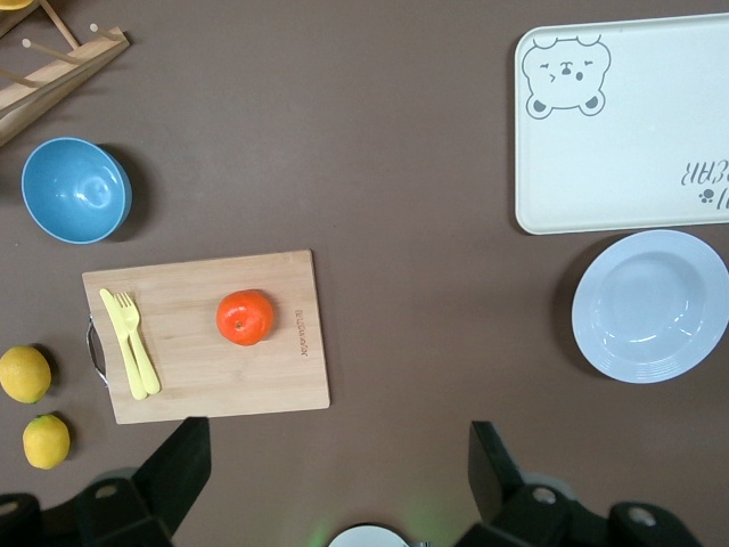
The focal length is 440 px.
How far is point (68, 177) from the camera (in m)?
0.59
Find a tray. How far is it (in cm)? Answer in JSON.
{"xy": [621, 120], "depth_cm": 58.4}
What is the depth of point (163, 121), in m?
0.59
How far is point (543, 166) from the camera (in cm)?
59.9
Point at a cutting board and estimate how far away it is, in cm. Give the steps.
Position in the image: (211, 376)
Endpoints: (103, 350), (321, 328)
Apparent size = sqrt((321 - 103)^2 + (350 - 328)^2) = 219 px
Physical size ≈ 32.4 cm
Distance = focal length * physical size / apparent size = 440 * 32.4 / 219 = 65.1 cm
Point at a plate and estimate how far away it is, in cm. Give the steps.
Position in the image: (652, 296)
Endpoints: (650, 231), (650, 382)
Apparent size = 382 - 231 = 151 px
Physical size ≈ 22.1 cm
Distance = focal length * physical size / apparent size = 440 * 22.1 / 151 = 64.4 cm
